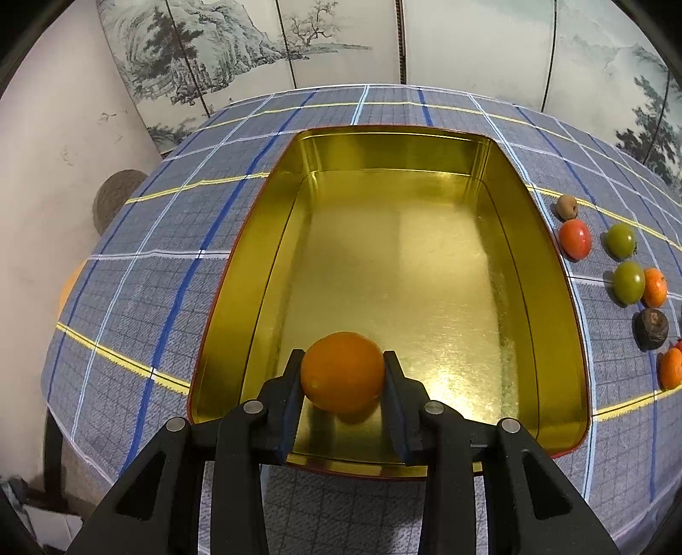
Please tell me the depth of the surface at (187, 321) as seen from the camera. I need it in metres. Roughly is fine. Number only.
0.17
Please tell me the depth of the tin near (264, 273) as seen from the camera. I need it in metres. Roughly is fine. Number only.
0.16
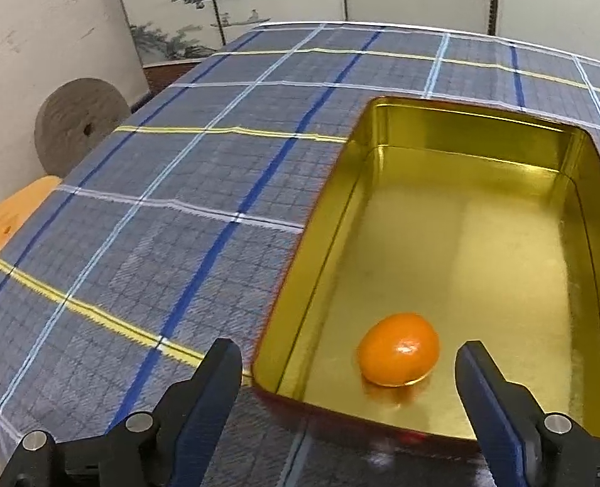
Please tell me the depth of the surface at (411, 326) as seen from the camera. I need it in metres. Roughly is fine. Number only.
0.17
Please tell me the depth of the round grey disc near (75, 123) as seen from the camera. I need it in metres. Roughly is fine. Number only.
1.30
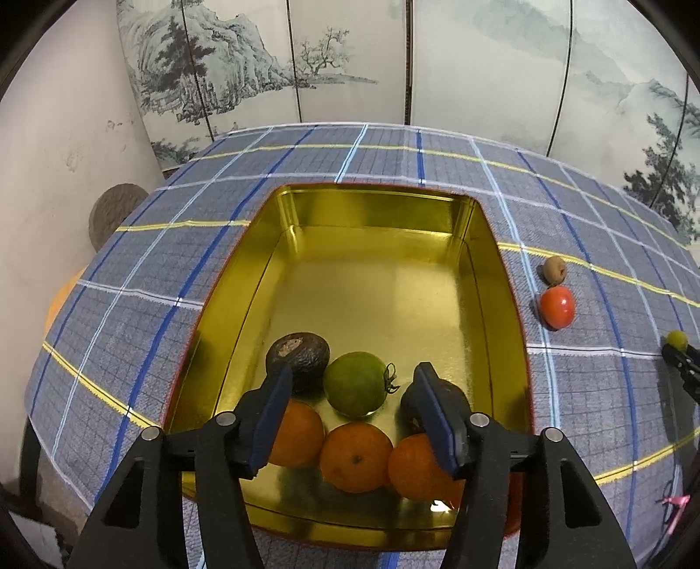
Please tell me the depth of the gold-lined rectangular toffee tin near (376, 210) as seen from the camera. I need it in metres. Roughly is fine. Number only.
0.23
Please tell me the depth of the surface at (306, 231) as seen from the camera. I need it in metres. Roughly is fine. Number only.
0.25
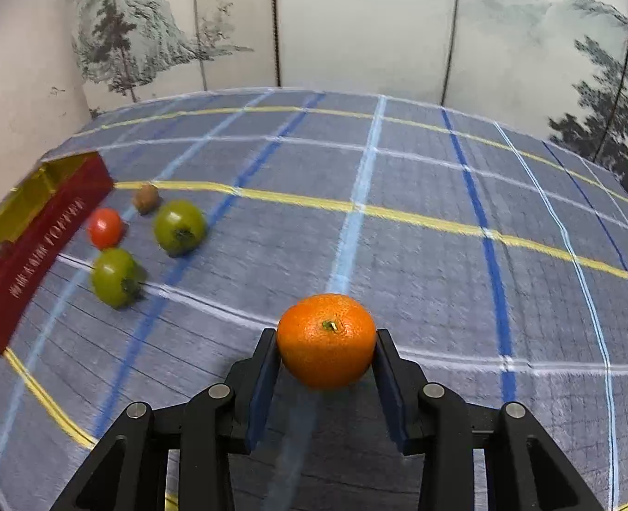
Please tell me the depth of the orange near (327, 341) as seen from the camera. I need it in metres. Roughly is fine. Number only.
0.10
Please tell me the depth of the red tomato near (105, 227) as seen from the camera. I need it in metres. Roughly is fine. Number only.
0.18
